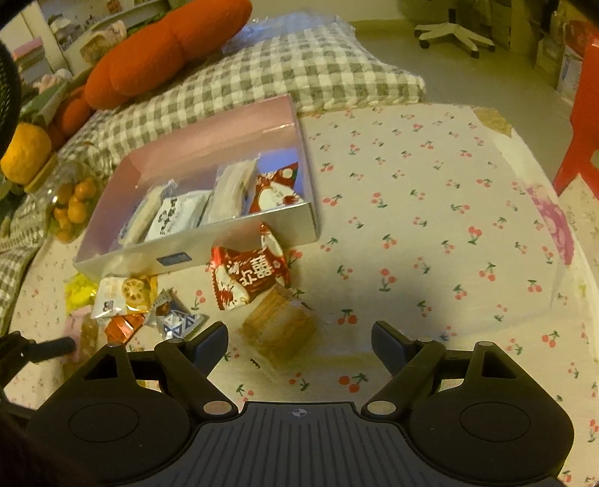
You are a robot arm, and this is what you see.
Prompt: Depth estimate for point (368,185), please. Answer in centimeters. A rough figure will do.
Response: Somewhere near 25 cm.

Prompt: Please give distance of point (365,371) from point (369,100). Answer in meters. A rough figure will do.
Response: It comes to 0.34 m.

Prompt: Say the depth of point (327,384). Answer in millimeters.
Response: Point (327,384) sits about 168 mm away.

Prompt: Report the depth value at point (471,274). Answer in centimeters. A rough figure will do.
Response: It's about 18 cm away.

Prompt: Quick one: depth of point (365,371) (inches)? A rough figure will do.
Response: The camera is 7 in from point (365,371).

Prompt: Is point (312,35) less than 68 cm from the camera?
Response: Yes

